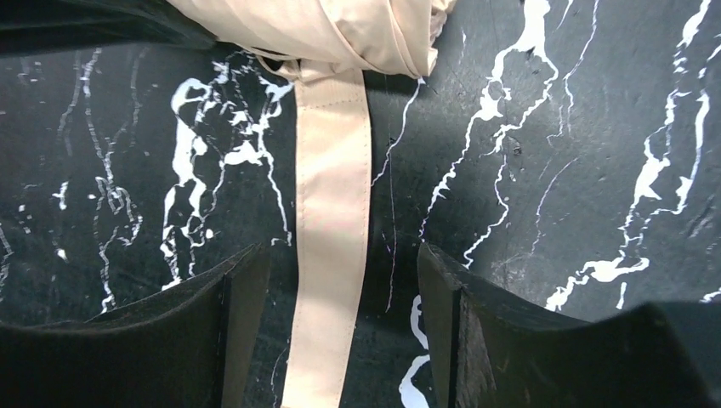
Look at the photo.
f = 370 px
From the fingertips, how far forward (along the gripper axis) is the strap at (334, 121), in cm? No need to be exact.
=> 5
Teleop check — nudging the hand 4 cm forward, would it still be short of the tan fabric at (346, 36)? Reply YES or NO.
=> NO.
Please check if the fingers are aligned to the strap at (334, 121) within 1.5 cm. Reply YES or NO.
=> NO.
